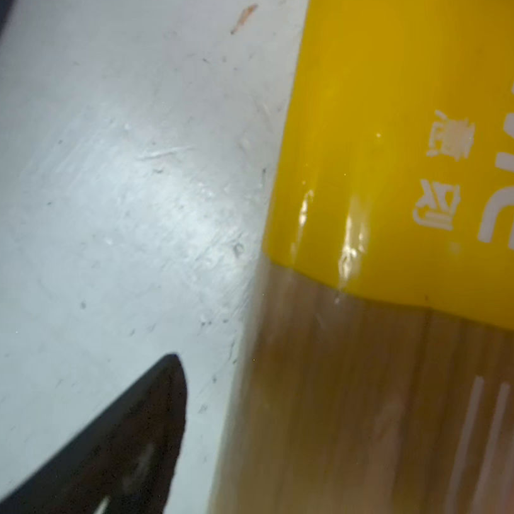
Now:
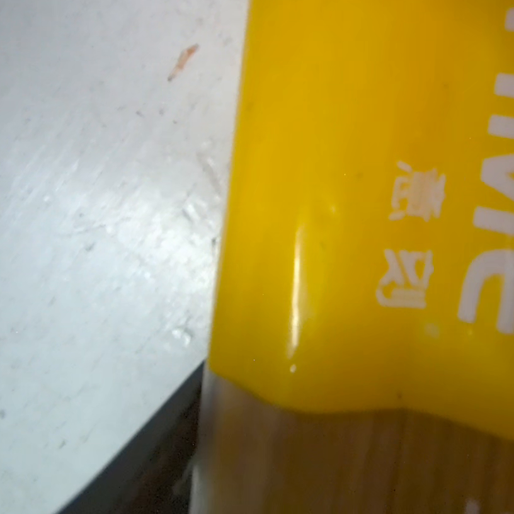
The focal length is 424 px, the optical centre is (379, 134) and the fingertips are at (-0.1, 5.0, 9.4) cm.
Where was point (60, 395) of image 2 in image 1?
[131, 293]
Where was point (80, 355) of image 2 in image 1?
[149, 260]
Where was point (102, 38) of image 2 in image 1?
out of view
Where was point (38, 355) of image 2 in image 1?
[114, 258]
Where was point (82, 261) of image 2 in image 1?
[153, 182]
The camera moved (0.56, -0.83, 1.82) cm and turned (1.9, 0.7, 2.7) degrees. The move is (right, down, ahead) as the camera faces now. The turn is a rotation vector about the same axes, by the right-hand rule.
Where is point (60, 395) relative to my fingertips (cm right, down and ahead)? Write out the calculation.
In image 1: (131, 293)
Lens distortion: small
Corrected for the turn = (131, 293) rotated by (-1.9, -0.7, -2.7) degrees = (129, 322)
Parallax in y = 322 - 395 = -73 px
Pixels from centre = 322 - 134 = 188 px
Depth = (focal length * move down - pixels from centre * move ahead) / parallax = (424 * (-0.83) - 188 * 1.82) / (-73) = (-351.92 - 342.16) / (-73) = -694.08 / (-73) = 9.5 cm
Right of the camera: about -7.1 cm
Down from the camera: about 5.5 cm
Offset = (right, down, depth) - fingertips = (-7.1, 5.5, 9.5) - (-0.1, 5.0, 9.4) = (-7.0, 0.5, 0.1) cm
Between the fingers? no
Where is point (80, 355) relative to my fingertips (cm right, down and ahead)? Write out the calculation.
In image 1: (149, 260)
Lens distortion: small
Corrected for the turn = (149, 260) rotated by (-1.9, -0.7, -2.7) degrees = (146, 287)
Parallax in y = 287 - 355 = -68 px
Pixels from centre = 287 - 134 = 153 px
Depth = (focal length * move down - pixels from centre * move ahead) / parallax = (424 * (-0.83) - 153 * 1.82) / (-68) = (-351.92 - 278.46) / (-68) = -630.38 / (-68) = 9.3 cm
Right of the camera: about -6.5 cm
Down from the camera: about 4.5 cm
Offset = (right, down, depth) - fingertips = (-6.5, 4.5, 9.3) - (-0.1, 5.0, 9.4) = (-6.4, -0.5, -0.1) cm
Between the fingers? no
